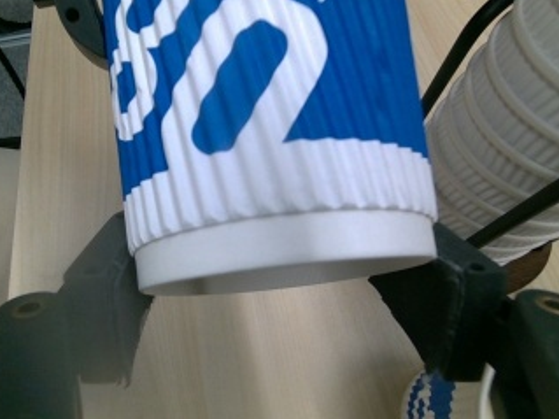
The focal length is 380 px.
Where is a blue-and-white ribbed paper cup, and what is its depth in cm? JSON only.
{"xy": [277, 188], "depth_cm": 5.7}
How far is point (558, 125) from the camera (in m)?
0.116
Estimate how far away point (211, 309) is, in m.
0.216
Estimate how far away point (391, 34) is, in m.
0.067
